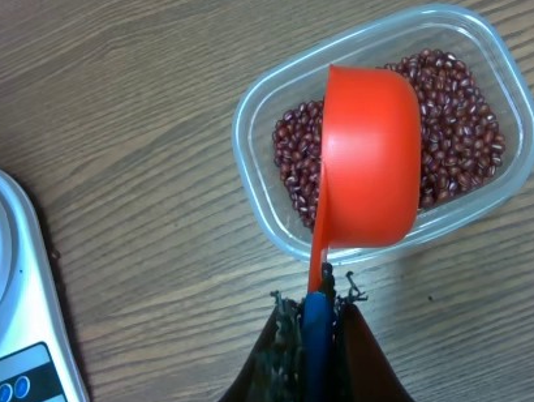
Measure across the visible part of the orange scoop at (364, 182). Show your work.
Actual size ≈ 2.5 cm
Edge pixels: (320, 178), (419, 187)
Apparent size = √((419 - 320)² + (187 - 178)²) = 99 px
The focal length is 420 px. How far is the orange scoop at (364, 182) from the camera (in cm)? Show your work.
Distance = focal length × actual size / apparent size = 420 × 2.5 / 99 = 10.6 cm
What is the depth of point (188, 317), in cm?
30.1
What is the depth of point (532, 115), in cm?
21.6
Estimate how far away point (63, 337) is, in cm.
29.6
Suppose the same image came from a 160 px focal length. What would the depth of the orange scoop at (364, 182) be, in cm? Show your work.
Distance = focal length × actual size / apparent size = 160 × 2.5 / 99 = 4.0 cm
